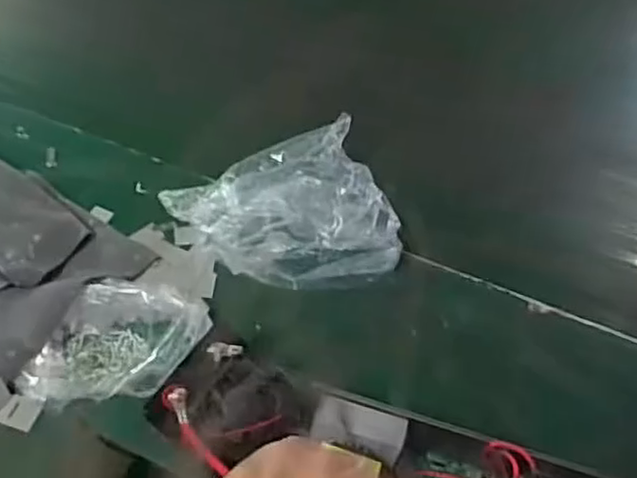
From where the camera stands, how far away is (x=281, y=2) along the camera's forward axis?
1437 millimetres

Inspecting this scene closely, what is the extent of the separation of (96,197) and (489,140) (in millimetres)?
895

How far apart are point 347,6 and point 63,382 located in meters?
1.061

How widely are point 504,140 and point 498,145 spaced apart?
0.022 metres

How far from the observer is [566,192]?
4.570ft

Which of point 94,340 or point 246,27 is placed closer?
point 94,340

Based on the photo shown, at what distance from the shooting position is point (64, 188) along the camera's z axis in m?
0.721

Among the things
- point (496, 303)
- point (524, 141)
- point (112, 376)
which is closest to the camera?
point (112, 376)

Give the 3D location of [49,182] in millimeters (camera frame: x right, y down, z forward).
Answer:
(-287, -60, 721)

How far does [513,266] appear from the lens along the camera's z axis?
1515 millimetres

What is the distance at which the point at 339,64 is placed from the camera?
1.428 metres

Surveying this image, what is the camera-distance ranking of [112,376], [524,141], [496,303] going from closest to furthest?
[112,376] → [496,303] → [524,141]

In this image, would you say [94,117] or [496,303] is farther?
[94,117]

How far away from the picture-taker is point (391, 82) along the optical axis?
140.2cm

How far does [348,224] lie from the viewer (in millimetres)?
673

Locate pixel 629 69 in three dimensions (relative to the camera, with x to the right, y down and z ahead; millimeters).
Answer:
(584, -318, 1297)

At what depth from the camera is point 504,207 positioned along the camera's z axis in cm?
147.8

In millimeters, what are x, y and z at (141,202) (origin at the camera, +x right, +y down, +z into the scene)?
(-186, -38, 713)

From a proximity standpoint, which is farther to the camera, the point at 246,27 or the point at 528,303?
the point at 246,27

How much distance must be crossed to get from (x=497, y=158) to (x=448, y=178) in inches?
4.12

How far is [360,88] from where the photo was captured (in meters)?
1.426

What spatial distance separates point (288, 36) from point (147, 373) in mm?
1026

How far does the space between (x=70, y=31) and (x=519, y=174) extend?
99.8 cm
